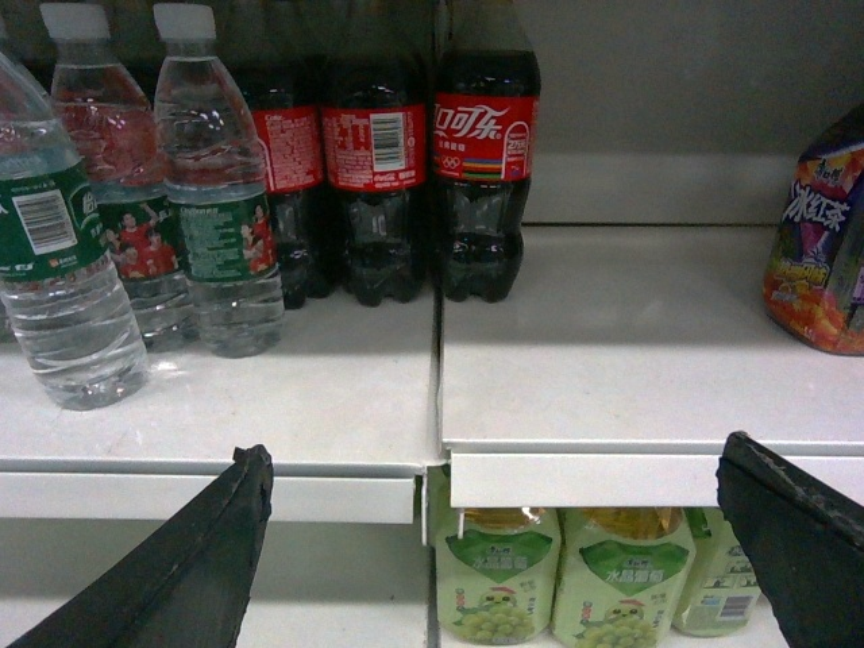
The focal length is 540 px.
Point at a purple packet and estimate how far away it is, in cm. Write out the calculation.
Pixel: (817, 243)
Opposite edges: (813, 142), (813, 347)
Size in the image = 347 - 142 = 205 px
True size: about 14.2 cm
Distance = focal length * true size / size in the image = 540 * 14.2 / 205 = 37.4 cm
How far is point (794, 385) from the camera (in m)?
0.35
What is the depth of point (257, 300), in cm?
37.4
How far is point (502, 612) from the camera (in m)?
0.43
